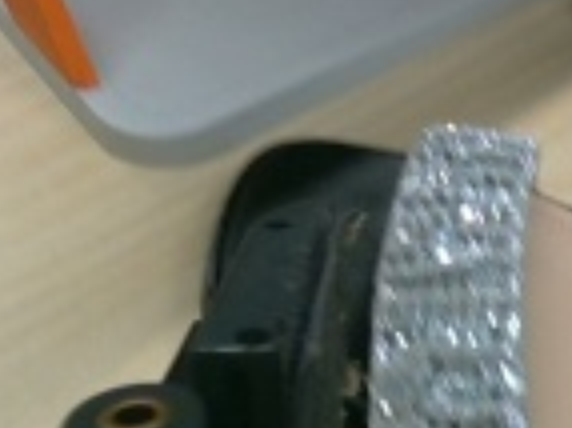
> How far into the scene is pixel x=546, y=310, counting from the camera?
20.7 cm
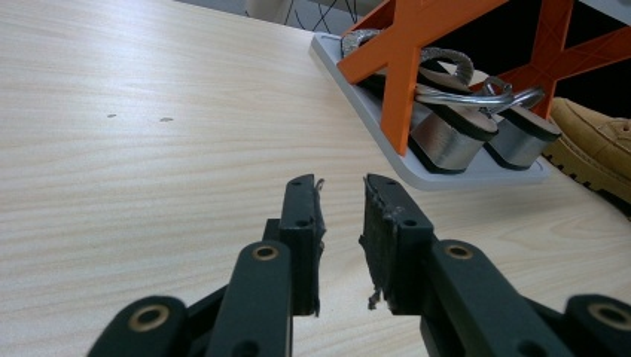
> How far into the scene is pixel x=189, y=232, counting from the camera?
17.6 cm
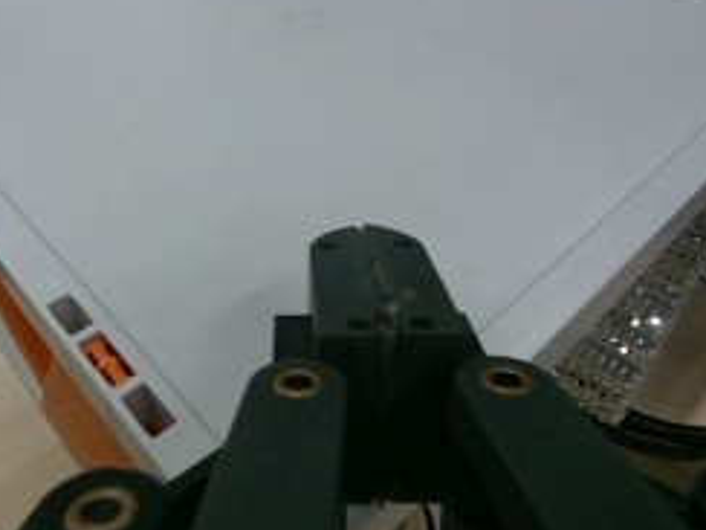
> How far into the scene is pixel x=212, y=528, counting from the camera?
5.2 cm
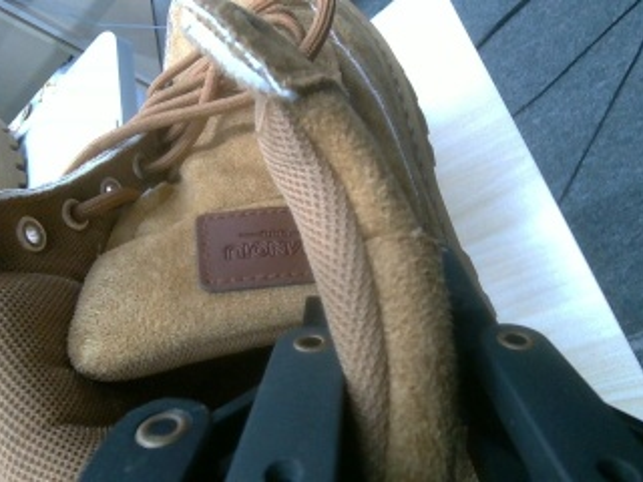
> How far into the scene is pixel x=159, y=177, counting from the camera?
12.8 cm
